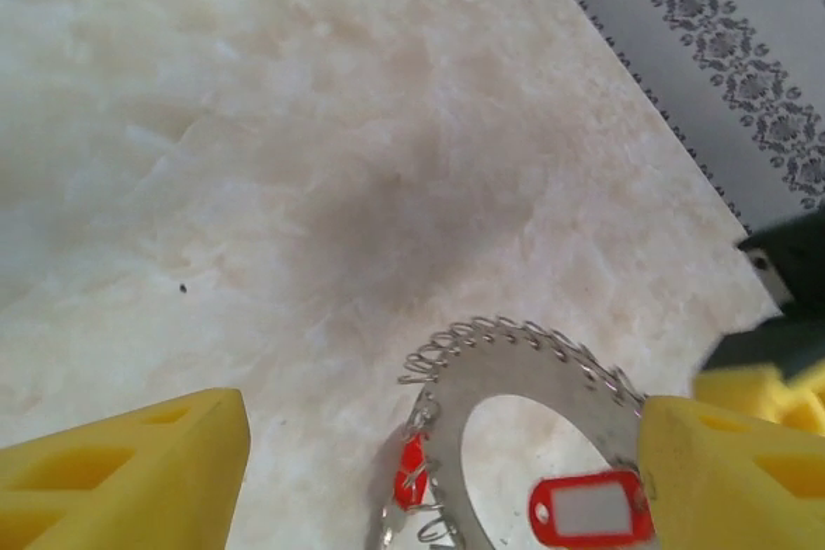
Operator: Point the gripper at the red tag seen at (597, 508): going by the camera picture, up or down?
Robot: Needs to go down.
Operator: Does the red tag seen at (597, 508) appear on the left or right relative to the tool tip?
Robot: Right, that's it.
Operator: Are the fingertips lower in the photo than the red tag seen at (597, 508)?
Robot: No.
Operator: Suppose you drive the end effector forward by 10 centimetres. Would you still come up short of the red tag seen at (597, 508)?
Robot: No.
